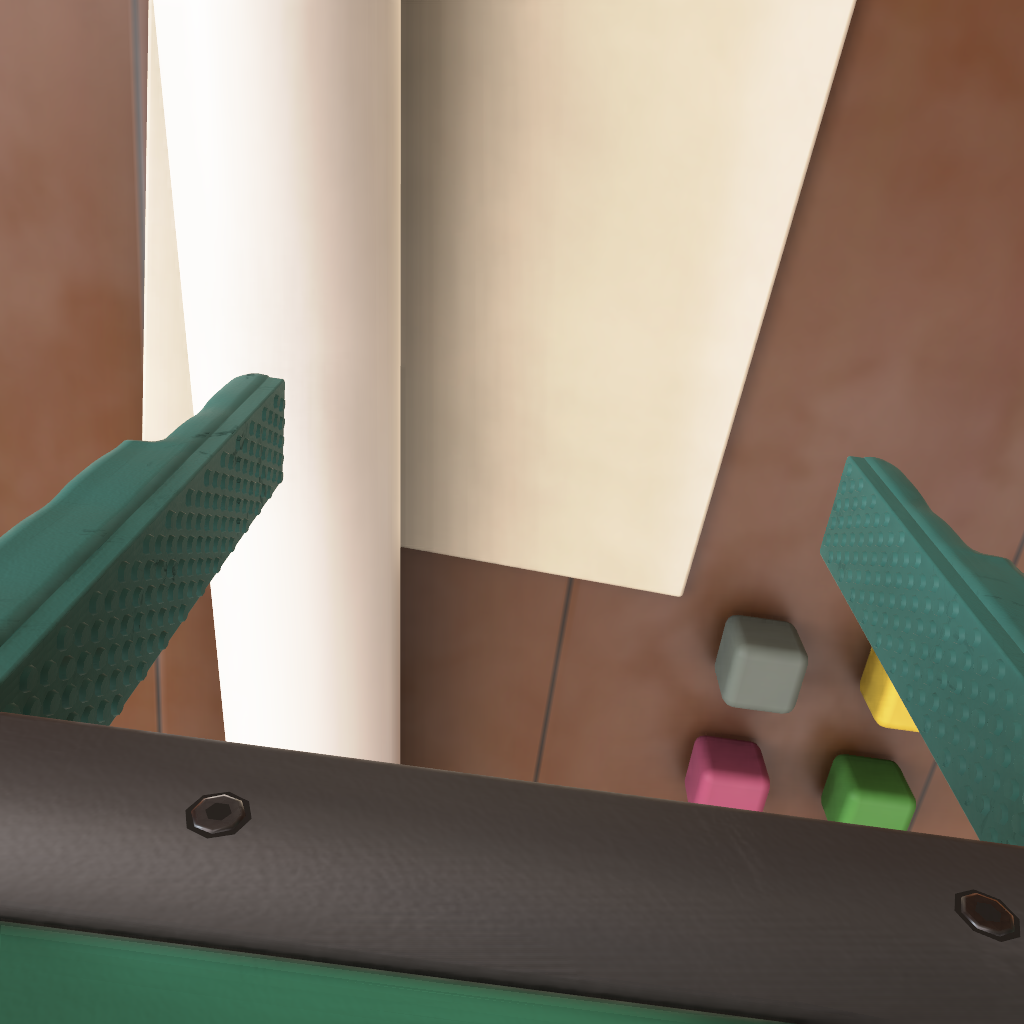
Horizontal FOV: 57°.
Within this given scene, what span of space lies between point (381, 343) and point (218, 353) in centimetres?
4.0

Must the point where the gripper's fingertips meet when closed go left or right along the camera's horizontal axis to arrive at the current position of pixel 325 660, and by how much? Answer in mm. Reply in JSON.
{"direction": "left", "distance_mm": 63}

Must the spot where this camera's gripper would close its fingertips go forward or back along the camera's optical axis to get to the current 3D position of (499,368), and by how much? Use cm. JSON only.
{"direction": "forward", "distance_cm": 7.5}

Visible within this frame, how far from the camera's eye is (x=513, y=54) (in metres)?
0.247

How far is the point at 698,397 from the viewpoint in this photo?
0.929 feet

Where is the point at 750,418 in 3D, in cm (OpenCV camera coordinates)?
(7.3, -2.9, 28.8)

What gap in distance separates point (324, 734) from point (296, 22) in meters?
0.185

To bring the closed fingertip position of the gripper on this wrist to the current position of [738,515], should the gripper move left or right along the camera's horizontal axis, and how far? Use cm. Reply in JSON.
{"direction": "right", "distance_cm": 6.2}

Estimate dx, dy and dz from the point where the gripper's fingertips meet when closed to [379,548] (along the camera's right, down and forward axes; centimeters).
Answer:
(-4.7, 2.0, 5.6)

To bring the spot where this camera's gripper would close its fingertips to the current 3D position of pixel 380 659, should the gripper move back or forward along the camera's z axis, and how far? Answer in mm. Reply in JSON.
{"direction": "forward", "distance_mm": 71}

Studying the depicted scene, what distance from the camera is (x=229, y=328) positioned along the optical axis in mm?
224

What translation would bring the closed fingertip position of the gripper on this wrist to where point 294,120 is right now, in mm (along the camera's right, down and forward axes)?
(-58, -75, -3)

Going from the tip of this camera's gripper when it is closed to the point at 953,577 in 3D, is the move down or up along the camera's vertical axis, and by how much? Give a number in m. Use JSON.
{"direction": "down", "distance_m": 0.020}

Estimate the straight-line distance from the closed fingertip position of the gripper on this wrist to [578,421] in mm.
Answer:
83

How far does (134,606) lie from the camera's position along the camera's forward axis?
0.133 metres

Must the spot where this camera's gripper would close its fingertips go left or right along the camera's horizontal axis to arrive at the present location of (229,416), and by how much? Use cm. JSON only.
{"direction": "left", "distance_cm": 6.3}

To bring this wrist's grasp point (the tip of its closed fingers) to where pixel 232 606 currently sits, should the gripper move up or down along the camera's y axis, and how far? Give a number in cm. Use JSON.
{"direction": "down", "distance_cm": 3.6}

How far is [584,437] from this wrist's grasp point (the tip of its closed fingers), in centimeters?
8.4

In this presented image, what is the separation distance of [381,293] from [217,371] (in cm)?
4.5

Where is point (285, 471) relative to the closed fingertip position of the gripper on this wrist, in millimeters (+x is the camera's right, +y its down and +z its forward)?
(-67, 0, 30)
